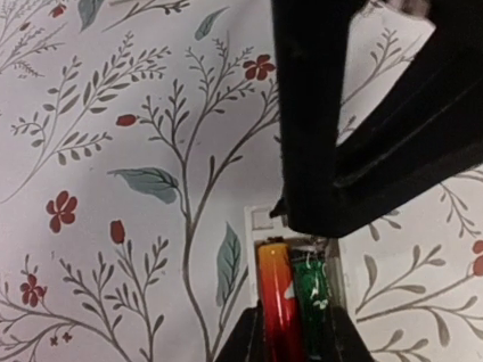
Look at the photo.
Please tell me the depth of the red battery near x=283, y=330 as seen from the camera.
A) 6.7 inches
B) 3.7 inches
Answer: B)
